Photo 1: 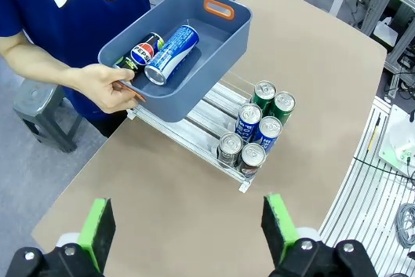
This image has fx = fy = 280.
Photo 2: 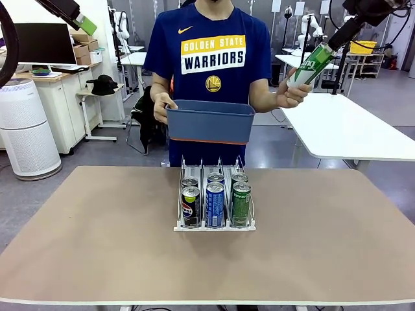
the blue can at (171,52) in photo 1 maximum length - 137 millimetres.
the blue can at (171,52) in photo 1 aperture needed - 46 millimetres.
